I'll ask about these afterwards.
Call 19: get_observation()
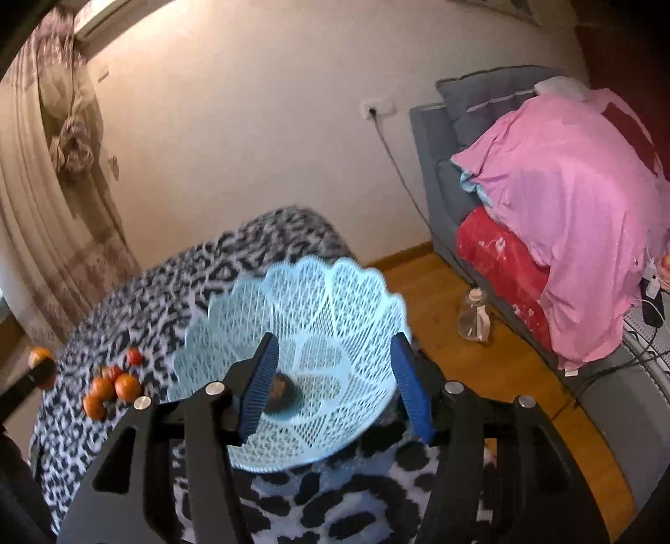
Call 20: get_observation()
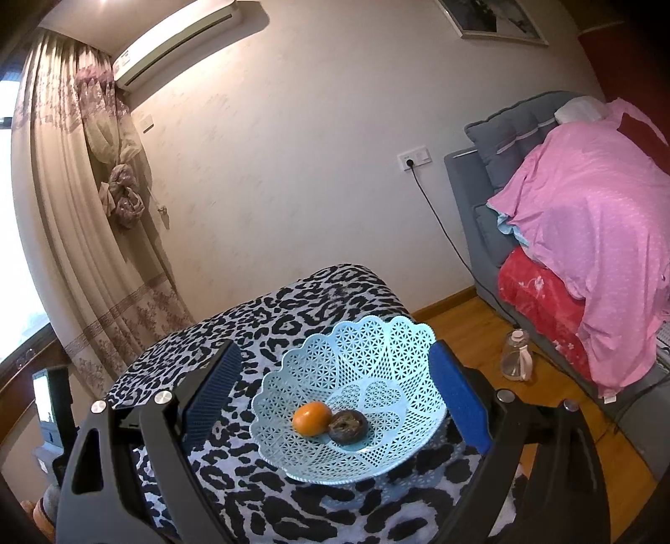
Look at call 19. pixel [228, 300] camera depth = 0.272 metres.
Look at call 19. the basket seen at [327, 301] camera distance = 0.270 metres.
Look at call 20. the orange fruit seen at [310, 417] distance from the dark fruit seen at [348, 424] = 0.042 metres.
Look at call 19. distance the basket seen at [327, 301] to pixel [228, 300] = 0.111 metres.
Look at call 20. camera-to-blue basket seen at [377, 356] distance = 0.310 metres.
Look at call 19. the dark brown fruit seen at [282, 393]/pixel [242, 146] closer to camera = The dark brown fruit seen at [282, 393].
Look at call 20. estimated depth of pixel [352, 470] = 0.178 metres.
